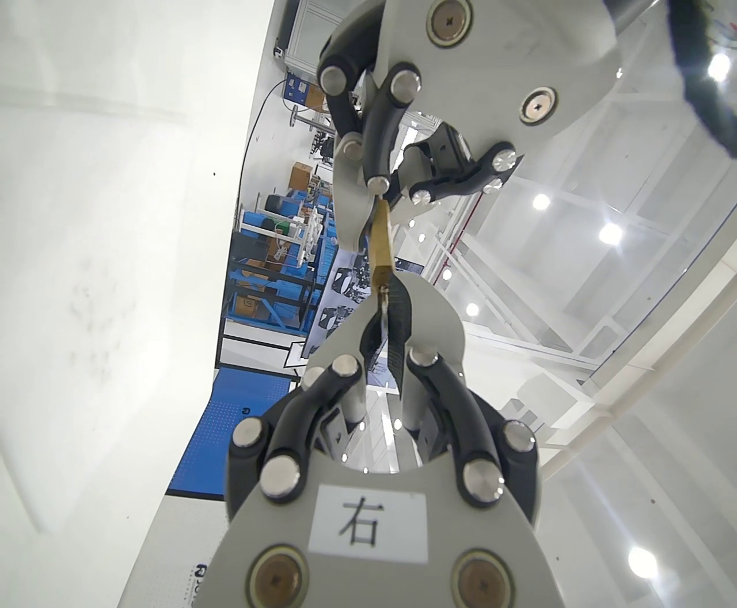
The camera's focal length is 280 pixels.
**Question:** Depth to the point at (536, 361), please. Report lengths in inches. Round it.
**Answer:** 135 in.

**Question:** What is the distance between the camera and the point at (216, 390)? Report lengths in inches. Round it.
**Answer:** 115 in.

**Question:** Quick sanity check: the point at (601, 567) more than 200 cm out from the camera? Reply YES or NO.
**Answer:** YES.

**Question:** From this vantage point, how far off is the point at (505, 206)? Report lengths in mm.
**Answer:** 6092 mm.

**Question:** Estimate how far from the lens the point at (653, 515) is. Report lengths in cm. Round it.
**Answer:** 283 cm.

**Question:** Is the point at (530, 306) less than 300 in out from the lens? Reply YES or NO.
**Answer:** YES.

